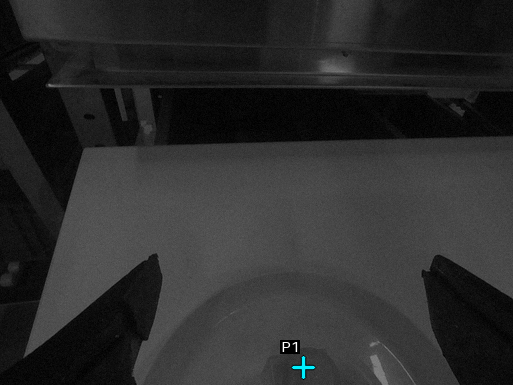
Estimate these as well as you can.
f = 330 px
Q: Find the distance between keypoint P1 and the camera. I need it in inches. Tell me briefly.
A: Looks like 5.6 inches.
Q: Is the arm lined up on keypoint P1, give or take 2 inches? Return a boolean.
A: False
